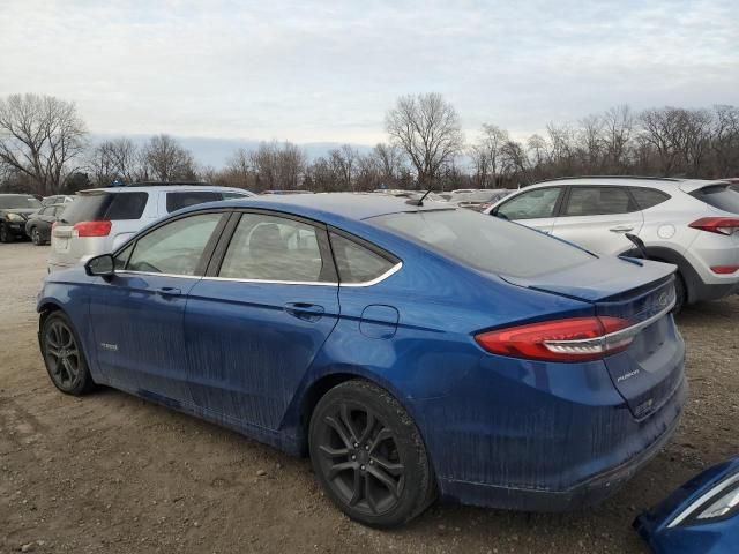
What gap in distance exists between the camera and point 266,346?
9.87 ft

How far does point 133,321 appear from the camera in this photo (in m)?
3.78

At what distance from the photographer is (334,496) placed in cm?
289

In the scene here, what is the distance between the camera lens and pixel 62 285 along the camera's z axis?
4418 millimetres

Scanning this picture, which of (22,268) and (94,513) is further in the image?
(22,268)

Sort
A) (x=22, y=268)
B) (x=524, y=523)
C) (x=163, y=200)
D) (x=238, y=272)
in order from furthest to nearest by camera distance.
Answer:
(x=22, y=268) > (x=163, y=200) > (x=238, y=272) > (x=524, y=523)

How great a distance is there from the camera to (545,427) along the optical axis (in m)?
2.25

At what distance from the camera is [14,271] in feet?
43.6

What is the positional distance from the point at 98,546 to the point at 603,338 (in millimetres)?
2439

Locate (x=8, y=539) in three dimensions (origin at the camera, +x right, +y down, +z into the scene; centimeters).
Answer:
(-172, 125, 280)

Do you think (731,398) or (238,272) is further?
(731,398)

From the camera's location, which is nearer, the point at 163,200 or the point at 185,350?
the point at 185,350

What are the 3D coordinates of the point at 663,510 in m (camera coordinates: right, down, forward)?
(1.21, 0.96, 2.42)

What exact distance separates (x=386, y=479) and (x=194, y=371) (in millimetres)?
1382

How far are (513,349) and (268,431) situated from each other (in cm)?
148

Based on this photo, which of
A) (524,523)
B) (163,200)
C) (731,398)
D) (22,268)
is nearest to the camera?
(524,523)

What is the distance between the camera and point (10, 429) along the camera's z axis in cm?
402

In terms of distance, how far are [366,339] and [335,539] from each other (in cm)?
96

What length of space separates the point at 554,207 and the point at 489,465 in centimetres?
545

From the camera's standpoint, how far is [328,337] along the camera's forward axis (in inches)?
108

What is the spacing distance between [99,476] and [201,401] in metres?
0.69

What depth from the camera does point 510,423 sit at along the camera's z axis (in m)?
2.30

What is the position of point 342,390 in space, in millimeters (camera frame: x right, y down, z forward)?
(-126, 526, 2725)
